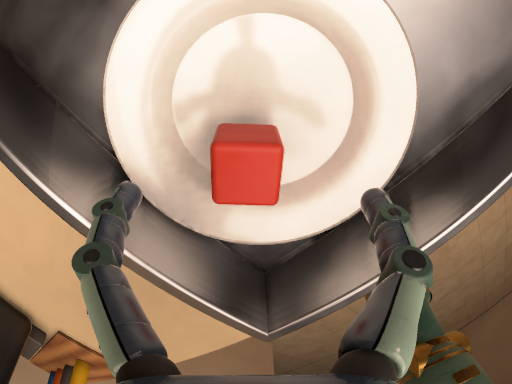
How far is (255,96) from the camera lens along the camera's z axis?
0.410ft

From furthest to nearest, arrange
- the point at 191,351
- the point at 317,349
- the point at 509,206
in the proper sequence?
the point at 317,349, the point at 509,206, the point at 191,351

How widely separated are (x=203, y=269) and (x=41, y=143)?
0.375 ft

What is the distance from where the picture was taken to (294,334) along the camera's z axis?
204.4 centimetres

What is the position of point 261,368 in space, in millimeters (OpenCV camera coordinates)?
(44, 1401, 1768)

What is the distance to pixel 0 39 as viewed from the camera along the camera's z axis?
0.092 m

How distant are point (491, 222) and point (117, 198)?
7.706ft

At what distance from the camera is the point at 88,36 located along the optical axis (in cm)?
10.5

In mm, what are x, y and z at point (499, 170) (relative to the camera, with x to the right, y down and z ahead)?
(134, -12, 101)

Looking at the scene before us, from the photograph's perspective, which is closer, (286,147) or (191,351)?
(286,147)

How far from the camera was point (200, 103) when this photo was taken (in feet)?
0.413

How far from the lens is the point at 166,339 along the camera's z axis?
286 mm

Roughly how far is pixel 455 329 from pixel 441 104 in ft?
13.209

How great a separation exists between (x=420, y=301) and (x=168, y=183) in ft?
0.414

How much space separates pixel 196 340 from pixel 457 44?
379mm

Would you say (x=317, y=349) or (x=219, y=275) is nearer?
(x=219, y=275)

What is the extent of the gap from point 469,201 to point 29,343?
0.627m

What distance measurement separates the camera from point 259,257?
191 mm

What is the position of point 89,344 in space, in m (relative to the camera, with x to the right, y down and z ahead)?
(-0.272, 0.249, 0.320)

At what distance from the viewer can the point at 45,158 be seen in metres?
0.098

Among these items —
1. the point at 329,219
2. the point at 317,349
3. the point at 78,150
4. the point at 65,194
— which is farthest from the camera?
the point at 317,349

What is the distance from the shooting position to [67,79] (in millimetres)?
116

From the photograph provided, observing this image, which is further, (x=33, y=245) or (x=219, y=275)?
(x=33, y=245)
